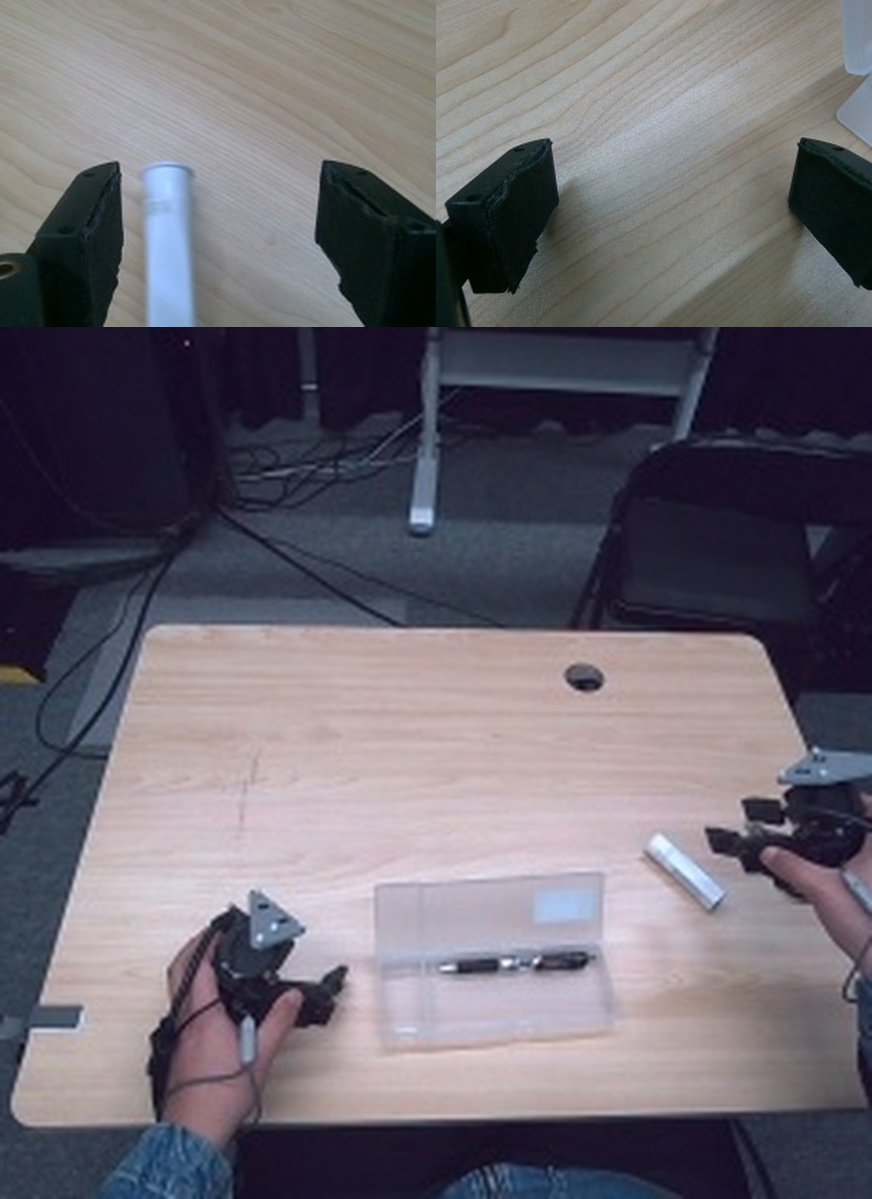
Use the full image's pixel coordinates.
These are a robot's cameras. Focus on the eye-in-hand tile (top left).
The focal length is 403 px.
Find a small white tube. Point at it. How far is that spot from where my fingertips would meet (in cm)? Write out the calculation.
Where the fingertips would meet: at (217, 185), depth ≈ 11.2 cm
Small white tube: at (169, 265), depth ≈ 16.9 cm
Forward = object depth − fingertip depth = 16.9 − 11.2 = 5.7 cm
Right of the fingertips ≈ -1.6 cm
Down from the fingertips ≈ 3.7 cm
Straight-line distance = √(forward² + right² + down²) = √(5.7² + (-1.6)² + 3.7²) = 7.0 cm
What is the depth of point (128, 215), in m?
0.202
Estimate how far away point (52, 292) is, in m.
0.071
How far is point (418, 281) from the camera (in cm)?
7.0
